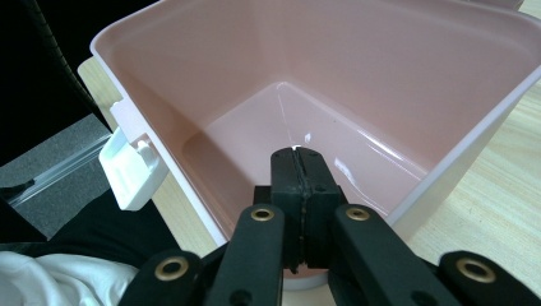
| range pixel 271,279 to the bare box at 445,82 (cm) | 16 |
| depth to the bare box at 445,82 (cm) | 16 |
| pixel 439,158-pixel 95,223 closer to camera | pixel 439,158 |
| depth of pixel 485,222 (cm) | 19 |
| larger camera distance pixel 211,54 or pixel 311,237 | pixel 211,54 |
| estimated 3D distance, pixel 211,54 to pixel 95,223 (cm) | 25 |
